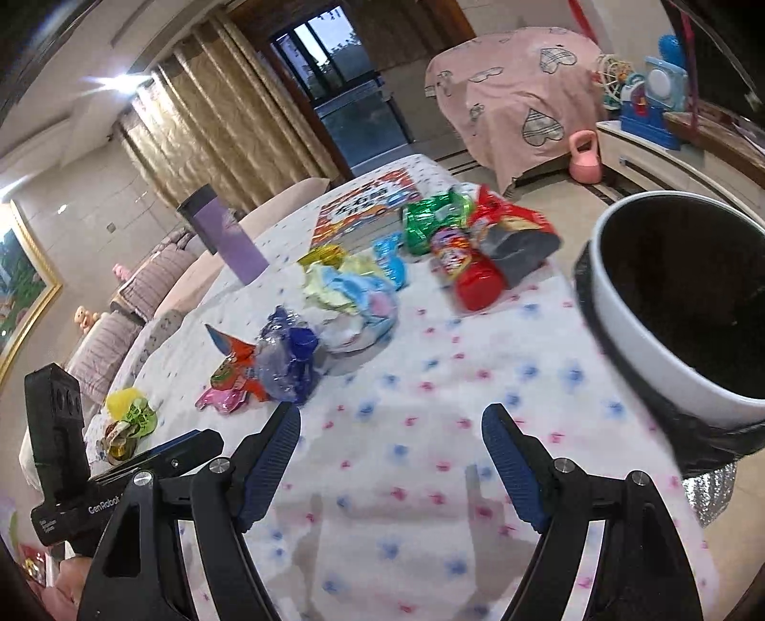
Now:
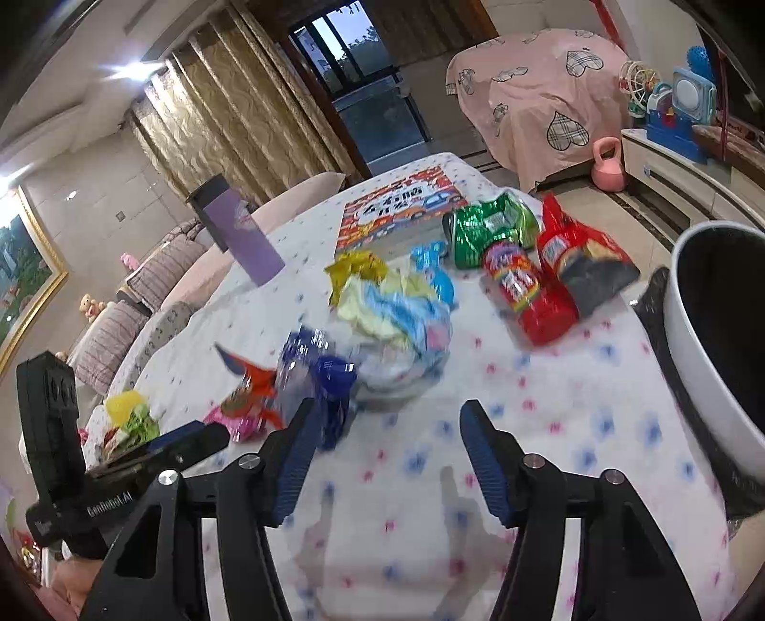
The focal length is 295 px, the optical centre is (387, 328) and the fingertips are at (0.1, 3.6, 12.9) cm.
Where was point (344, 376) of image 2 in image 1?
[309, 342]
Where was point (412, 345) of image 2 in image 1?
[360, 312]
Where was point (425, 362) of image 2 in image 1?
[374, 327]
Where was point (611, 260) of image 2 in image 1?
[531, 231]
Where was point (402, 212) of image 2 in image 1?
[368, 210]
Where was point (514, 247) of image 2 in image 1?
[457, 231]
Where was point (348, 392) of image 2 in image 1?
[312, 356]
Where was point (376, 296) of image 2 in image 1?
[333, 276]
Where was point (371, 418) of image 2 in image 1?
[334, 379]
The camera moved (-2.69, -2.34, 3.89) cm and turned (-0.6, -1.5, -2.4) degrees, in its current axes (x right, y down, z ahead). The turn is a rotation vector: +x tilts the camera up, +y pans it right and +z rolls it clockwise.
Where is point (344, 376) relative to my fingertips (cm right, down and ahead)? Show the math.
In image 1: (309, 342)
Lens distortion: small
Without the rotation = (309, 342) rotated by (0.6, 1.5, 2.4) degrees = (317, 336)
Parallax in y = 336 - 376 = -40 px
Pixels from centre = 336 - 328 = 8 px
Depth = (focal length · move down - pixels from centre · move ahead) / parallax = (295 · (-2.34) - 8 · 3.89) / (-40) = (-690.3 - 31.12) / (-40) = -721.42 / (-40) = 18.0 cm
Right of the camera = (x - centre x) · depth / focal length = (344 - 387) · 18.0 / 295 = -2.6 cm
Down from the camera = (y - centre y) · depth / focal length = (376 - 328) · 18.0 / 295 = 2.9 cm
Offset = (right, down, depth) - fingertips = (-2.6, 2.9, 18.0) - (0.1, 3.6, 12.9) = (-2.7, -0.7, 5.1) cm
Is that point where the fingertips would close? no
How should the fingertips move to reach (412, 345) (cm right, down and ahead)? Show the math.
In image 1: (360, 312)
Lens distortion: small
Without the rotation = (360, 312) rotated by (0.6, 1.5, 2.4) degrees = (369, 308)
Parallax in x = 369 - 412 = -43 px
Pixels from centre = 369 - 387 = -18 px
Depth = (focal length · move right - pixels from centre · move ahead) / parallax = (295 · (-2.69) - (-18) · 3.89) / (-43) = (-793.55 - (-70.02)) / (-43) = -723.53 / (-43) = 16.8 cm
Right of the camera = (x - centre x) · depth / focal length = (412 - 387) · 16.8 / 295 = 1.4 cm
Down from the camera = (y - centre y) · depth / focal length = (345 - 328) · 16.8 / 295 = 1.0 cm
Offset = (right, down, depth) - fingertips = (1.4, 1.0, 16.8) - (0.1, 3.6, 12.9) = (1.3, -2.6, 3.9) cm
Is that point where the fingertips would close? no
